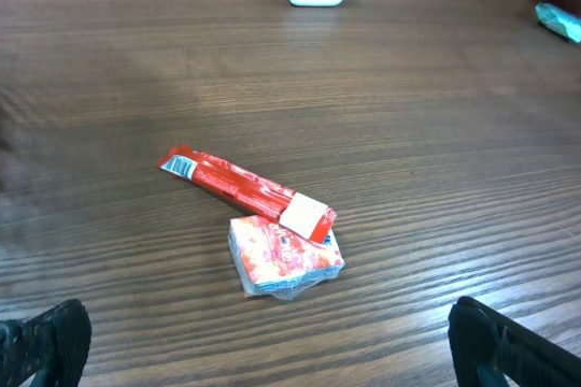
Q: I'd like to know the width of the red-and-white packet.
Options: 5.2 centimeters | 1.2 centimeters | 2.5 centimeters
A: 2.5 centimeters
